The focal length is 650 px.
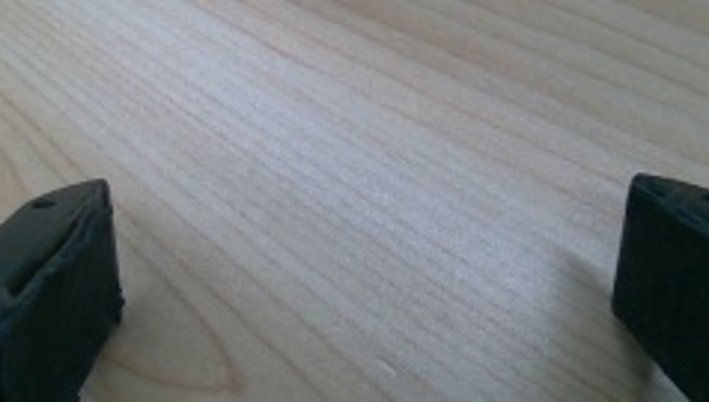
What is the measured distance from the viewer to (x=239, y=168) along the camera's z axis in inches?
4.51

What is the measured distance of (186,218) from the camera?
0.11 meters

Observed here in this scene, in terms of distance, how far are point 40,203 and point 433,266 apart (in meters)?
0.06

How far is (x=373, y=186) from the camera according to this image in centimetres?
11.4

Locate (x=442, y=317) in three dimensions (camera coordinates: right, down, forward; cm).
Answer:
(1.4, 1.8, 10.5)

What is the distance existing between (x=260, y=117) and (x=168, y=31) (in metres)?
0.03

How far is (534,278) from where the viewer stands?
109 mm

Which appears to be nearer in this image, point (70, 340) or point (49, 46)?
point (70, 340)

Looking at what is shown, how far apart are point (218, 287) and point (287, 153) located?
0.089ft

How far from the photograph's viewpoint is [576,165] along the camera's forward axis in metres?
0.12

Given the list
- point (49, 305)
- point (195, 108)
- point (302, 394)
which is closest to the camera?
point (49, 305)

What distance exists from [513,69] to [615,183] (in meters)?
0.03

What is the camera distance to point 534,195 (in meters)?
0.12

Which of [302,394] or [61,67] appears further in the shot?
[61,67]

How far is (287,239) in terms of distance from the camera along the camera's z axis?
0.359 ft

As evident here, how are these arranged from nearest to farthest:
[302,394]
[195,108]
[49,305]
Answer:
[49,305], [302,394], [195,108]

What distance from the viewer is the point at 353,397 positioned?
99mm

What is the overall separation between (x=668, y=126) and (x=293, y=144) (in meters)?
0.07

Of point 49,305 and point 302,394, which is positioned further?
point 302,394

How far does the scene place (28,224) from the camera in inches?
2.87

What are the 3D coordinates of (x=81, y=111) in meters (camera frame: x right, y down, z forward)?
(-0.051, -0.017, 0.118)

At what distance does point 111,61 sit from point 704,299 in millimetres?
106

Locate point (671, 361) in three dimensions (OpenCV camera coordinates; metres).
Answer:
(0.038, 0.019, 0.081)
